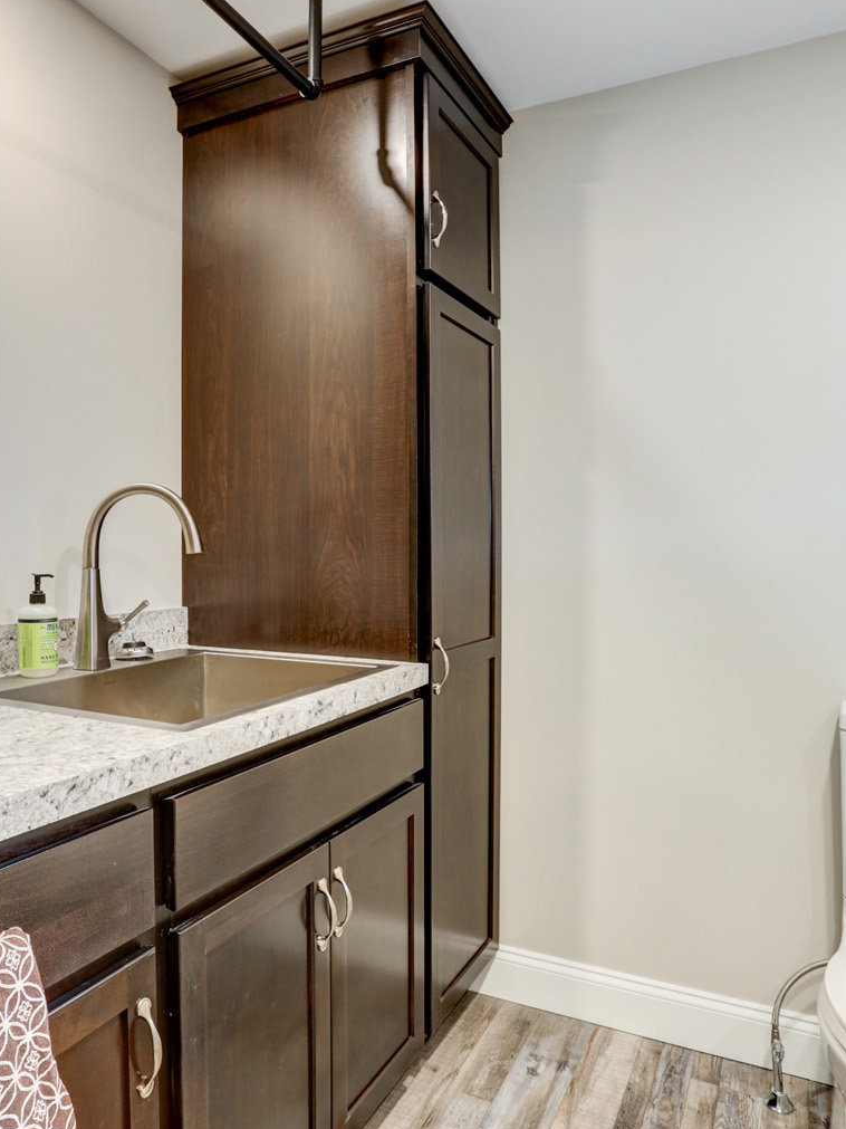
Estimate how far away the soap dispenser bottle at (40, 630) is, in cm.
153.6
